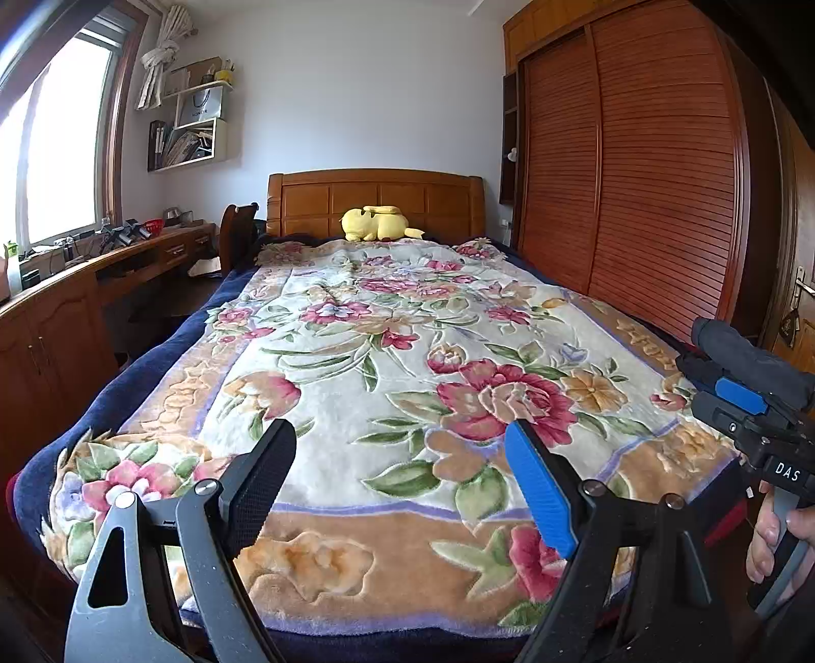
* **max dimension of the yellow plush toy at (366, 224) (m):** 0.38
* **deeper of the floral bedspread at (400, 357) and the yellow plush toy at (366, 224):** yellow plush toy
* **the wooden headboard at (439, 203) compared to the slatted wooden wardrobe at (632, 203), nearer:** slatted wooden wardrobe
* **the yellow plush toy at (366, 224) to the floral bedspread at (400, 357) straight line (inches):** 49
